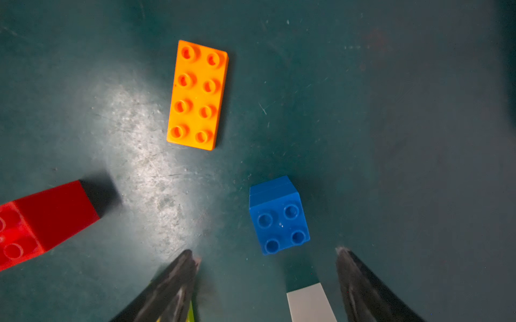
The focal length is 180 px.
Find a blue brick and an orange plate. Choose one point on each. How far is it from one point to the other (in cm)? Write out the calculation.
Blue brick: at (276, 211), depth ~ 11.2 cm
Orange plate: at (201, 63), depth ~ 12.3 cm
Difference across the image ~ 10.5 cm
Depth difference = 12.3 - 11.2 = 1.1 cm
Straight-line distance = sqrt(difference across the image**2 + depth difference**2) = sqrt(10.5**2 + 1.1**2) = 10.6 cm
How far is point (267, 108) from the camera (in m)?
0.14
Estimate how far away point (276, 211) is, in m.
0.11
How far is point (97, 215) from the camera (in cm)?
14.0
